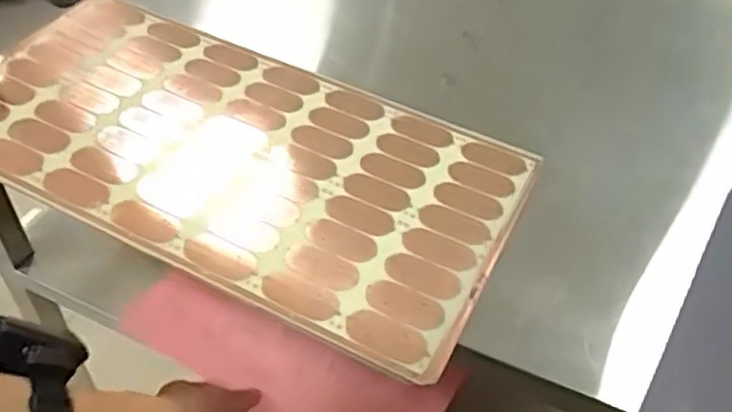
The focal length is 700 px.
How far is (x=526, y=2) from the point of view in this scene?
3.291 feet

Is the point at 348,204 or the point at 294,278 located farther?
the point at 348,204

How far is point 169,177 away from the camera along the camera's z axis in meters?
0.572

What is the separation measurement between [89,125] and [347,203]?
9.50 inches

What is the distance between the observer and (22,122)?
0.597 metres

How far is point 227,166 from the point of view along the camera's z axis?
588 mm

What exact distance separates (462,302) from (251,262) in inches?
6.21

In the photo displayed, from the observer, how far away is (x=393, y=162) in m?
0.606

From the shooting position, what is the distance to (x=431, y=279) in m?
0.514

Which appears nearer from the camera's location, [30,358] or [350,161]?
[30,358]

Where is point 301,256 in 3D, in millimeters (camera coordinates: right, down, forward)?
(-48, 38, 520)

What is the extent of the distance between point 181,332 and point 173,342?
0.037 feet

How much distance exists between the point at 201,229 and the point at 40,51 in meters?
0.281

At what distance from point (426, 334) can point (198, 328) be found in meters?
0.265

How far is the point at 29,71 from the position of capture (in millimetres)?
648

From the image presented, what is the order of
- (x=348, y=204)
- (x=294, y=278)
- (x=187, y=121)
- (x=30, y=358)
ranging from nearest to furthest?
(x=30, y=358) → (x=294, y=278) → (x=348, y=204) → (x=187, y=121)

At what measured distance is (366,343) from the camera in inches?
18.59

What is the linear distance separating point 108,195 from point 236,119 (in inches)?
5.38

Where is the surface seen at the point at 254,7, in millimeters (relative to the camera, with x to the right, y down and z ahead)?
(-153, -272, 965)

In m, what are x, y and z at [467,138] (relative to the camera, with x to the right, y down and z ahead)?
(0.091, -0.061, 0.632)

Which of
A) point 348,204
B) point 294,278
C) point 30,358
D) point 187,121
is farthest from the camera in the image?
point 187,121

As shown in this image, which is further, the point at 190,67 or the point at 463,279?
the point at 190,67

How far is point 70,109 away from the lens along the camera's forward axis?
61.5cm
